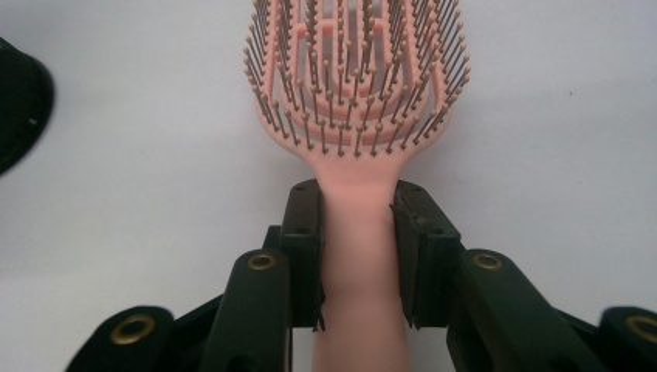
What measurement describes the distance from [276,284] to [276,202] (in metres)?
0.083

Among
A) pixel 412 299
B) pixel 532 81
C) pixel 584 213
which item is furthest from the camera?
pixel 532 81

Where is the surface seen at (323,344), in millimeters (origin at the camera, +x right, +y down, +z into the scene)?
(-1, 34, 72)

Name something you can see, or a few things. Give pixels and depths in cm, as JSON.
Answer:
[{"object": "pink hairbrush", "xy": [357, 93], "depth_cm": 8.5}, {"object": "cup", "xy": [19, 109], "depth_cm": 16.0}]

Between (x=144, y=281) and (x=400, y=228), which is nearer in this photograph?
(x=400, y=228)

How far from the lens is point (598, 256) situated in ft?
0.389

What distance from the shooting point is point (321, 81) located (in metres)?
0.084

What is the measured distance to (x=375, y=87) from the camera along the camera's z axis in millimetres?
86

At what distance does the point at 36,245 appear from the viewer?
0.149m

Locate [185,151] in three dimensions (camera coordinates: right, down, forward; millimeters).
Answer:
(-66, -16, 156)

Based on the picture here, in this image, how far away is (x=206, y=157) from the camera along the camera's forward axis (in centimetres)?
15.3

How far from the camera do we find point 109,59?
18.1 cm

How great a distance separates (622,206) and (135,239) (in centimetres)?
19.2

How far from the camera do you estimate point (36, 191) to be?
159mm

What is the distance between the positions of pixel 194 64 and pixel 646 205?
0.204m

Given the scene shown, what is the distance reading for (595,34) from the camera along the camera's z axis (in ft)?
0.484

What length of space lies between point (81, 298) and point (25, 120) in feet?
0.304

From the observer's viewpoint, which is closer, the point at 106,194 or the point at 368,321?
the point at 368,321
